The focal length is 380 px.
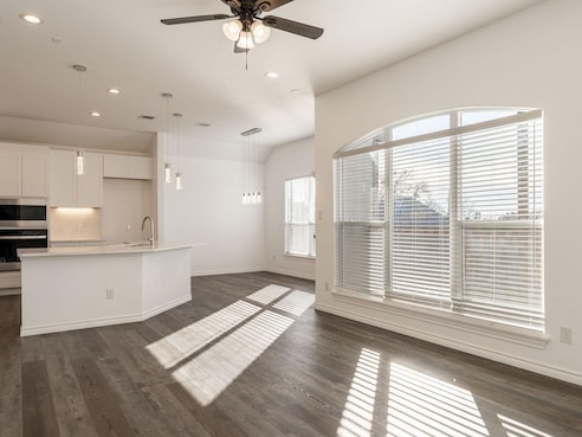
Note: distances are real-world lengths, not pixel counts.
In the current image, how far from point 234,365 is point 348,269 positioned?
227 cm

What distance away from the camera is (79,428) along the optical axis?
2498 mm

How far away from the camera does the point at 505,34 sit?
11.3ft

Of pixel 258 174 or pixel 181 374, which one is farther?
pixel 258 174

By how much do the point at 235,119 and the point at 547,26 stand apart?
5.00m

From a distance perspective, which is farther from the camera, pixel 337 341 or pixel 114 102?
pixel 114 102

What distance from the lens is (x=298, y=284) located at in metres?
7.80

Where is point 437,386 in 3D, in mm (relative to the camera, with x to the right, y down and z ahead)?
(1177, 1351, 3035)

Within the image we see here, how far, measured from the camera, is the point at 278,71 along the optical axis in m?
4.76

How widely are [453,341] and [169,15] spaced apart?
4.22 metres

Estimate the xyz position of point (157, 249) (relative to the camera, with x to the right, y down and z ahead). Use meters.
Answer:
(-1.82, 0.42, 5.31)

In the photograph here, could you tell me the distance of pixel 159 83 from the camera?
5.24m

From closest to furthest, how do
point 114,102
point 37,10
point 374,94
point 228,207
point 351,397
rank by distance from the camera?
1. point 351,397
2. point 37,10
3. point 374,94
4. point 114,102
5. point 228,207

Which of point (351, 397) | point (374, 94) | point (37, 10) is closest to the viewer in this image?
point (351, 397)

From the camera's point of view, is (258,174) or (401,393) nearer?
(401,393)

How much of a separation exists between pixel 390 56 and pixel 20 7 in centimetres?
358

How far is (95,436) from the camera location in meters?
2.40

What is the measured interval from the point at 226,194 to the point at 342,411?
24.4ft

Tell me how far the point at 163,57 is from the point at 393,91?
2.69m

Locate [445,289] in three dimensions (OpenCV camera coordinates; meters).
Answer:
(1.65, 0.76, 4.03)

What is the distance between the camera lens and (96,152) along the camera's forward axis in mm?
8088

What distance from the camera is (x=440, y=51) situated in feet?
13.1

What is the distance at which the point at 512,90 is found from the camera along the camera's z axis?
340cm
